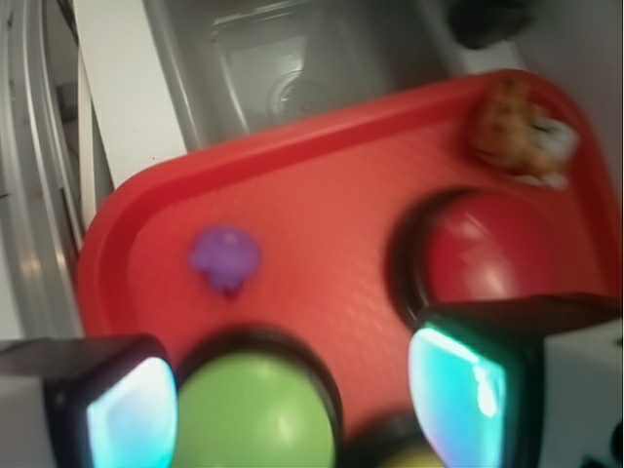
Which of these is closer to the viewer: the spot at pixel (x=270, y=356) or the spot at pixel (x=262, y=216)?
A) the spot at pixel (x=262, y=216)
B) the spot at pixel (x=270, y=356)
B
